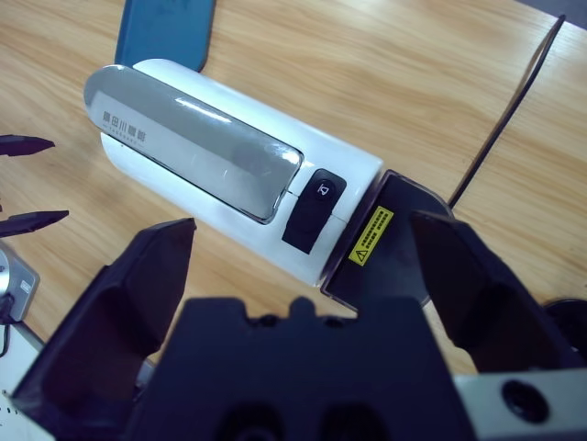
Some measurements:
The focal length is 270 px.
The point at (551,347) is 30.8 cm above the table.
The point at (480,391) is 32.4 cm above the table.
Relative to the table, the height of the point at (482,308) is 29.0 cm.
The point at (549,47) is 0.0 cm above the table.
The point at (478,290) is 29.1 cm above the table.
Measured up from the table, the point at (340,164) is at 21.5 cm.
